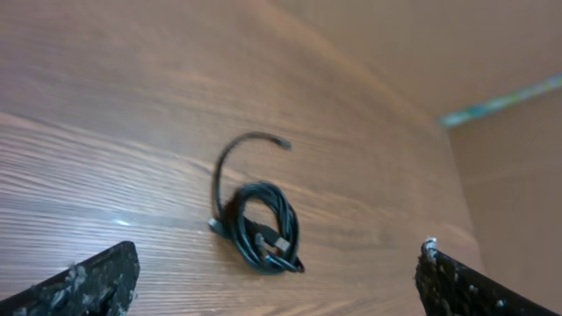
depth to pixel (22,254): 216 millimeters
which nearer pixel (291,31) vs pixel (198,185): pixel (198,185)
distance camera to pixel (503,143): 888 millimeters
